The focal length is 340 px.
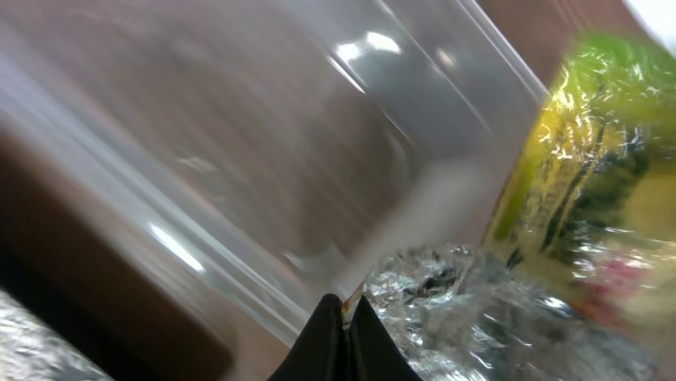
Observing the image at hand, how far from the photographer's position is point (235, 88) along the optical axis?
19.5cm

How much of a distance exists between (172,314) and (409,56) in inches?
8.40

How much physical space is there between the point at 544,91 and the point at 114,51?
0.944 ft

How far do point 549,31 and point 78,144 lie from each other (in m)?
0.328

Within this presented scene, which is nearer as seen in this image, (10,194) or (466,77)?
(10,194)

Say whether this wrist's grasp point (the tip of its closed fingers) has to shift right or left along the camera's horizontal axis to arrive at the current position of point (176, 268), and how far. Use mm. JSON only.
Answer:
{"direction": "left", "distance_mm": 88}

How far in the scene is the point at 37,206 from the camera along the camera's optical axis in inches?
6.63

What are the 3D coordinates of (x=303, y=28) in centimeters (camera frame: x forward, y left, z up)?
(20.8, 2.2, 9.9)

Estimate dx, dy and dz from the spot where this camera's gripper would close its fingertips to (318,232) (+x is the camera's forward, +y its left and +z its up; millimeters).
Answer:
(111, 12, 9)

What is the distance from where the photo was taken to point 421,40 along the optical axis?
234mm

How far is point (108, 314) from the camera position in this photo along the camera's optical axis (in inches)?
6.91

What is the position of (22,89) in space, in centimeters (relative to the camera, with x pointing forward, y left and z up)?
(16.8, 15.7, 5.0)

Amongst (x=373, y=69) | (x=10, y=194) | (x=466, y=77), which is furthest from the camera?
(x=466, y=77)

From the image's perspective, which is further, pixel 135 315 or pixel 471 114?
pixel 471 114

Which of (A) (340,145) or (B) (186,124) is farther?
(A) (340,145)

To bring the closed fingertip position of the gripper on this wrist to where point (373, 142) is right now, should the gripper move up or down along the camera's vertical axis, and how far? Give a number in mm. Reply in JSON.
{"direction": "up", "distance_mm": 65}

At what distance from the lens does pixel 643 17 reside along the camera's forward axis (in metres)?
0.287

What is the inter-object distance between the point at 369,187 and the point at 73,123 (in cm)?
16.4

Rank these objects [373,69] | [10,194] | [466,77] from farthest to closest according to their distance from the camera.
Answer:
[466,77], [373,69], [10,194]

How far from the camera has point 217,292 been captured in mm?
191

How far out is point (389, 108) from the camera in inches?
8.80

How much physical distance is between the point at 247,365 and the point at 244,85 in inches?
6.30

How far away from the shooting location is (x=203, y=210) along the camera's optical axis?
190 mm

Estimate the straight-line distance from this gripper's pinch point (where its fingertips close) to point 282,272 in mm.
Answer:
112

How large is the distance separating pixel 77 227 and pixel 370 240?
0.522 feet

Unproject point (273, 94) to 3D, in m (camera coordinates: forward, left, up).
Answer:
(0.201, 0.040, 0.057)

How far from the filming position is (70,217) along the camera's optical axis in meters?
0.172
